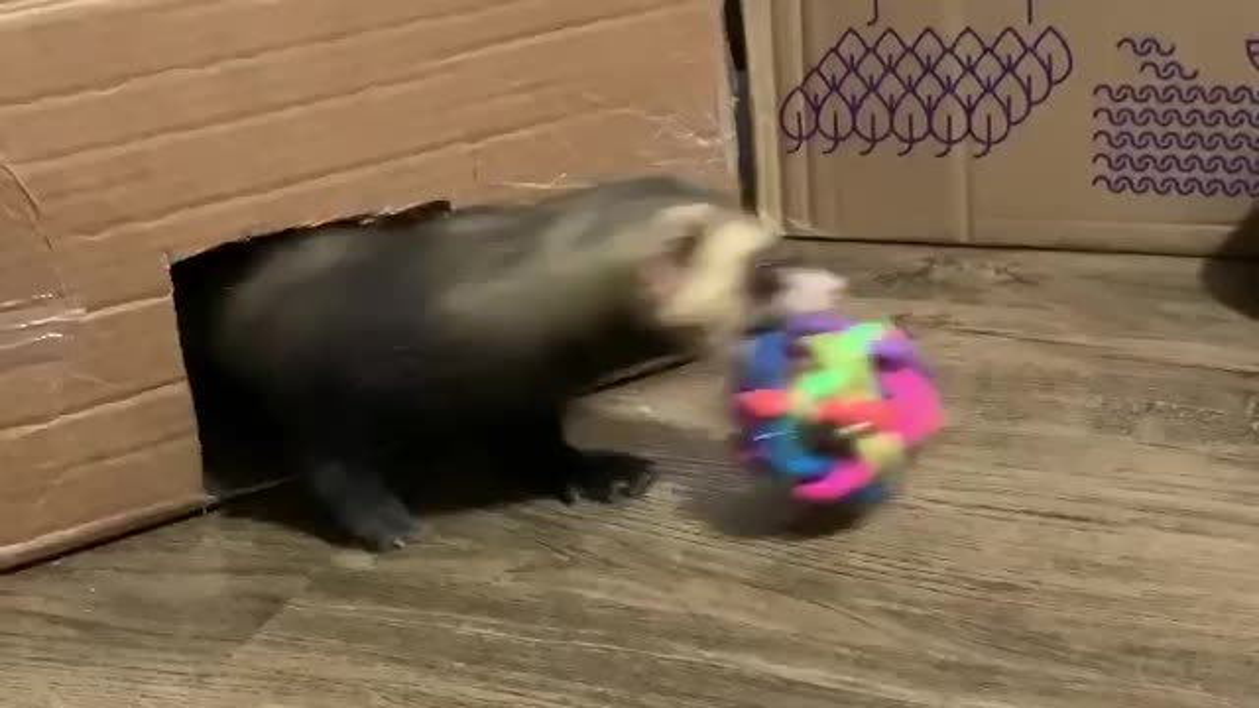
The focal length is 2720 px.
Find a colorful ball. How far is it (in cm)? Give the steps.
Location: (833, 406)
Edges: (734, 402), (941, 410)
Apparent span = sqrt((941 - 734)^2 + (410 - 402)^2) = 207 px
True span ≈ 9.0 cm
Depth = focal length * true span / apparent span = 2720 * 9.0 / 207 = 118.3 cm
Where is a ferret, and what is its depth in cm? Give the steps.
Location: (480, 331)
Edges: (203, 366), (776, 254)
Apparent span = sqrt((776 - 203)^2 + (366 - 254)^2) = 584 px
True span ≈ 25.9 cm
Depth = focal length * true span / apparent span = 2720 * 25.9 / 584 = 120.6 cm
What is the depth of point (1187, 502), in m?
1.216
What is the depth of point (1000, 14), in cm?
144.4
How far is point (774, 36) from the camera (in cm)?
150.0
